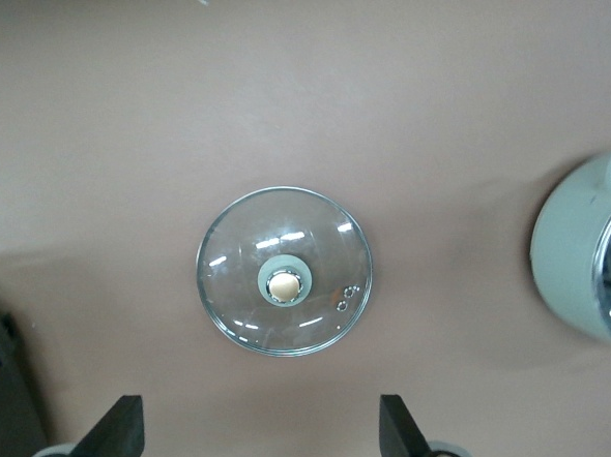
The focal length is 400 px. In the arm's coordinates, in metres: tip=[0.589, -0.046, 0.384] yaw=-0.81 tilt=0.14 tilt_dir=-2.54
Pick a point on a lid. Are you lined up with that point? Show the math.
Lid: pixel (285, 270)
Spot straight below the gripper: (286, 234)
Gap right in the picture ~ -0.001 m
Gap up in the picture ~ -0.039 m
Picture right, in the arm's axes = (cos(yaw), sin(yaw)) = (cos(-0.81), sin(-0.81)) = (0.689, -0.724)
Picture up, in the arm's axes = (-sin(yaw), cos(yaw)) = (0.724, 0.689)
Move = gap right * picture right + gap up * picture up = -0.001 * (0.689, -0.724) + (-0.039) * (0.724, 0.689) = (-0.029, -0.026) m
Goal = tip + move = (0.589, -0.046) + (-0.029, -0.026) = (0.560, -0.072) m
Distance to move = sqrt((-0.029)**2 + (-0.026)**2) = 0.039 m
Lined up (within 0.02 m)? 0.039 >= 0.02, so no
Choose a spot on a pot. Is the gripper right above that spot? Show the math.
Pot: pixel (574, 253)
Spot straight below the gripper: (286, 234)
Gap right in the picture ~ 0.318 m
Gap up in the picture ~ -0.008 m
Picture right, in the arm's axes = (cos(yaw), sin(yaw)) = (cos(-0.81), sin(-0.81)) = (0.689, -0.724)
Picture up, in the arm's axes = (-sin(yaw), cos(yaw)) = (0.724, 0.689)
Move = gap right * picture right + gap up * picture up = 0.318 * (0.689, -0.724) + (-0.008) * (0.724, 0.689) = (0.213, -0.236) m
Goal = tip + move = (0.589, -0.046) + (0.213, -0.236) = (0.802, -0.282) m
Distance to move = sqrt(0.213**2 + (-0.236)**2) = 0.318 m
Lined up (within 0.02 m)? 0.318 >= 0.02, so no
